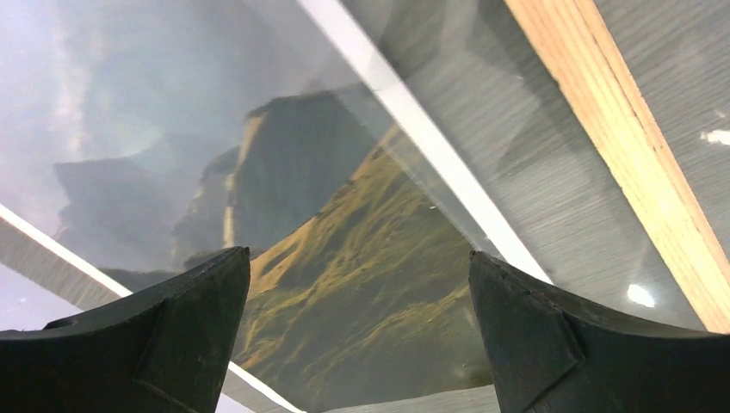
Question: How far away is the printed hillside at (361, 335) from the hand's fingertips in mm?
Answer: 146mm.

